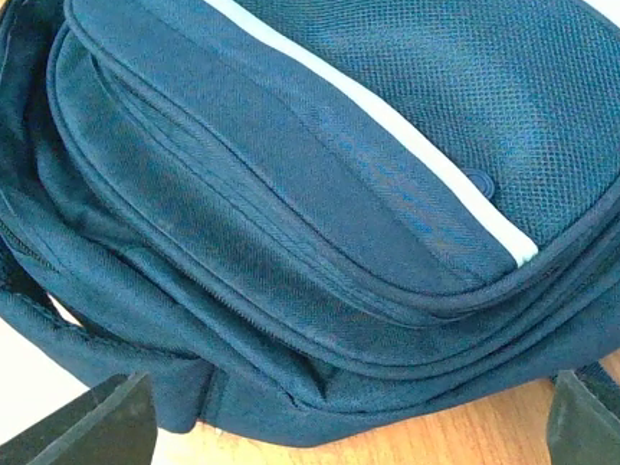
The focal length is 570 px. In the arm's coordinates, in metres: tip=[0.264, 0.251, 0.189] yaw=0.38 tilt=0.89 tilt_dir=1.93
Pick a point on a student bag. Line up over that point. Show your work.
Student bag: pixel (360, 123)
Going straight down, the gripper lands at: (344, 449)
Offset right in the picture ≈ 0.004 m
Offset up in the picture ≈ 0.113 m
Picture right, in the arm's axes = (cos(yaw), sin(yaw)) = (cos(0.38), sin(0.38)) = (0.929, 0.371)
Picture up, in the arm's axes = (-sin(yaw), cos(yaw)) = (-0.371, 0.929)
Move = offset right · picture right + offset up · picture up = 0.004 · (0.929, 0.371) + 0.113 · (-0.371, 0.929) = (-0.038, 0.106) m
Target = tip + move = (0.264, 0.251) + (-0.038, 0.106) = (0.226, 0.357) m
Distance to move = √((-0.038)² + 0.106²) = 0.113 m
Lined up before moving (within 0.02 m)? 0.113 ≥ 0.02, so no
